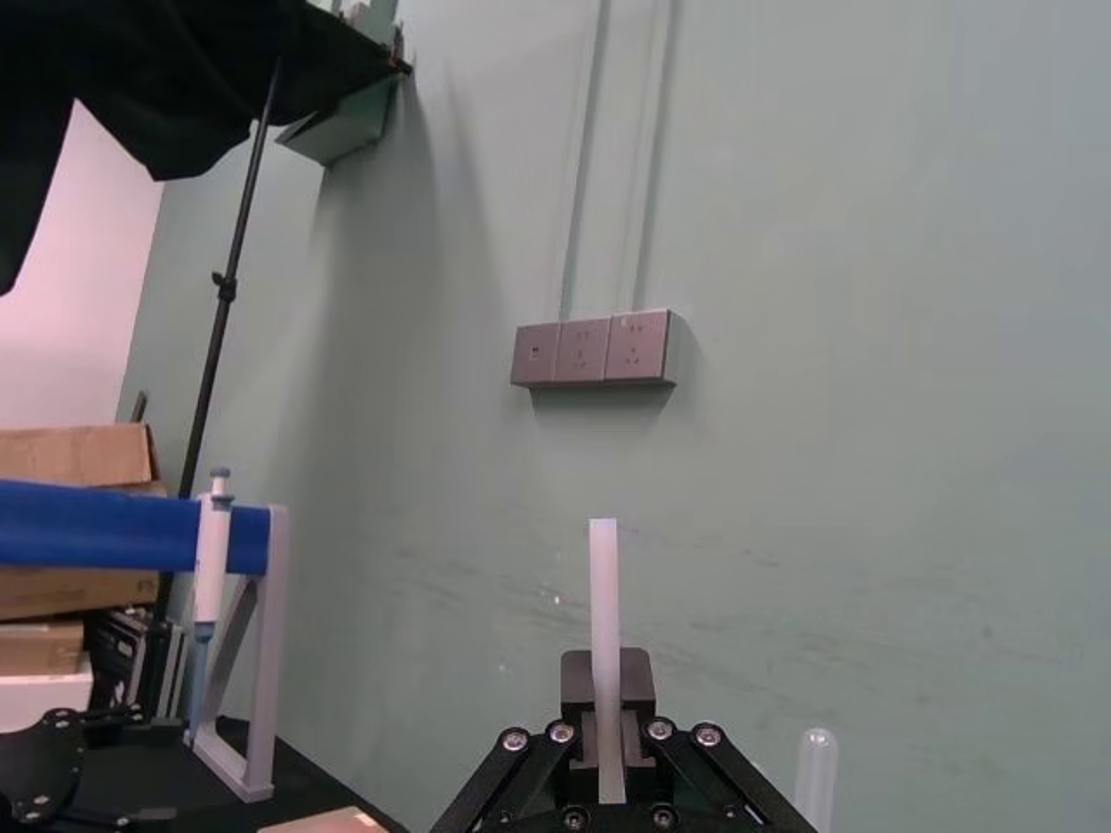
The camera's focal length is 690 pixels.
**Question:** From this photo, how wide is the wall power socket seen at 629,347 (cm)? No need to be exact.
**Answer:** It measures about 9 centimeters.

